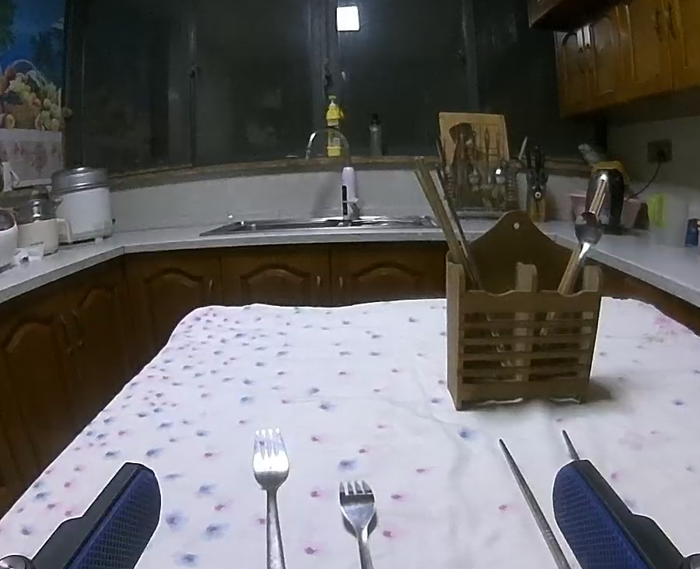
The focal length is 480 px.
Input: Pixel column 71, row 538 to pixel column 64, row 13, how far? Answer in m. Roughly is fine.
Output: Approximately 2.8 m.
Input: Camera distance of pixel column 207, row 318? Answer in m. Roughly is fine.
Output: Maybe 0.8 m.
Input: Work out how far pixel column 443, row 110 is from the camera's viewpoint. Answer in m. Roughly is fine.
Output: Looks like 2.1 m.
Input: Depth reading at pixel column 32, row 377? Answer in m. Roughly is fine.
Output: It's 1.0 m away.
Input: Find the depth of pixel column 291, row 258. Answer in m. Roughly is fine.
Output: About 1.5 m from the camera.
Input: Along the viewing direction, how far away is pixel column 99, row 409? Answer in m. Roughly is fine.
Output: Estimated at 1.3 m.
